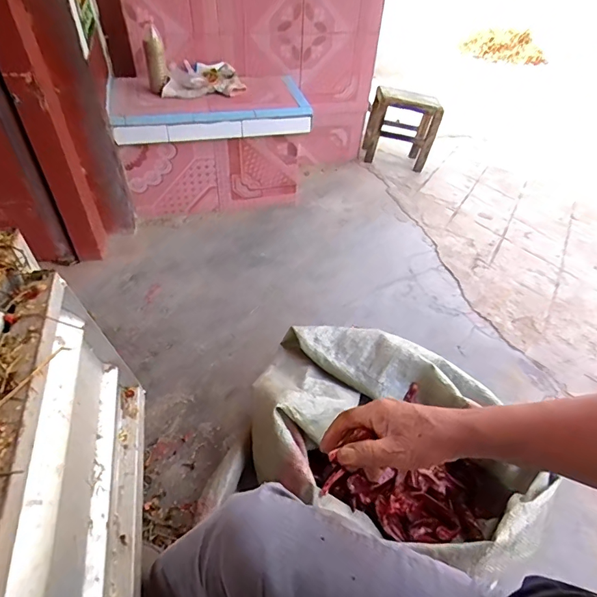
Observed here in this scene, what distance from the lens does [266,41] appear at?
144.7 cm

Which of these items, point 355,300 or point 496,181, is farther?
point 496,181

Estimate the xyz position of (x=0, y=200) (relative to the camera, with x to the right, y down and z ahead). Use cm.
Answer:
(-85.6, -28.1, 120.8)

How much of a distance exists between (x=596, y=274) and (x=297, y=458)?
4.896 ft

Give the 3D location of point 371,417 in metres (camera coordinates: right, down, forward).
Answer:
(0.075, 0.122, 0.432)

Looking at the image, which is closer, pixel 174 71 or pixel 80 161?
pixel 80 161

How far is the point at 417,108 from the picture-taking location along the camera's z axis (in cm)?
167.9

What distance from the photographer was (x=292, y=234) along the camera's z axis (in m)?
1.523

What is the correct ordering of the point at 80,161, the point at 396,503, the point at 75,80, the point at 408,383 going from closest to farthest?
the point at 396,503
the point at 408,383
the point at 75,80
the point at 80,161

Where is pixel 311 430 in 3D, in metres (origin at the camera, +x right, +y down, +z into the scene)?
(0.024, 0.252, 0.801)

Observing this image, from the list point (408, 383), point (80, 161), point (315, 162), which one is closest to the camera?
point (408, 383)

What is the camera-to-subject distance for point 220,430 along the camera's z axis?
3.401ft

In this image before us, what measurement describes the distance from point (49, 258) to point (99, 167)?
0.333 metres

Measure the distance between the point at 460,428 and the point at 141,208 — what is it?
55.21 inches

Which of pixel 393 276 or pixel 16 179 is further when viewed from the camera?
pixel 393 276

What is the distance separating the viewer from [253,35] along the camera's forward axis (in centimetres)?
142.7

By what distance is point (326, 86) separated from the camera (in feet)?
5.253

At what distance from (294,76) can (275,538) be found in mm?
1553

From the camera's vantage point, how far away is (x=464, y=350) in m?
1.288

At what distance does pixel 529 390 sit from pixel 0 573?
49.24 inches

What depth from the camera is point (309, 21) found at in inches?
55.40

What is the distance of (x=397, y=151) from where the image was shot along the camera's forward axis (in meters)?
1.916

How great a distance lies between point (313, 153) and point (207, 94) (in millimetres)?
582
